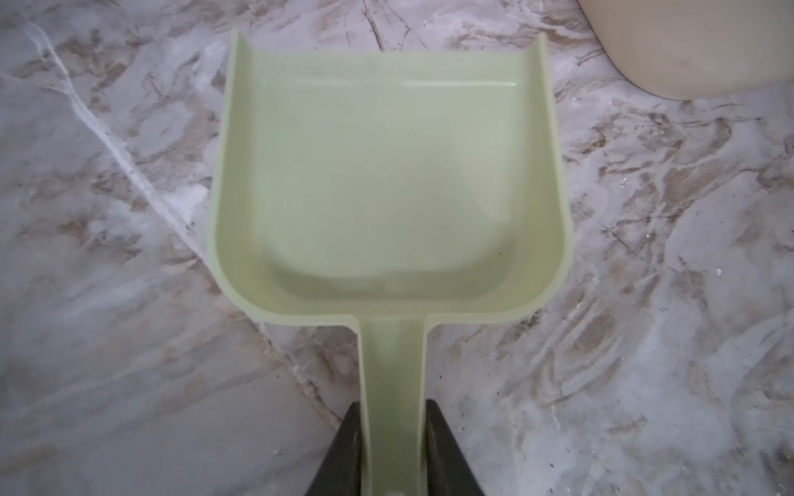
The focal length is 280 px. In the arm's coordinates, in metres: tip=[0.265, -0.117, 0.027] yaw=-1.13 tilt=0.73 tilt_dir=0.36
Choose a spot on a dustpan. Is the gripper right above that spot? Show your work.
Dustpan: at (390, 222)
Going straight down, the gripper lands at: (389, 424)
Error right in the picture ≈ 0.003 m
Error up in the picture ≈ 0.074 m
Picture right, in the arm's axes = (cos(yaw), sin(yaw)) = (cos(-1.13), sin(-1.13)) = (0.427, -0.904)
Picture up, in the arm's axes = (-sin(yaw), cos(yaw)) = (0.904, 0.427)
Move = error right × picture right + error up × picture up = 0.003 × (0.427, -0.904) + 0.074 × (0.904, 0.427) = (0.068, 0.029) m
New position = tip + move = (0.265, -0.117) + (0.068, 0.029) = (0.333, -0.088) m
Distance to move = √(0.068² + 0.029²) = 0.074 m
Lined up (within 0.02 m)? 0.074 ≥ 0.02, so no
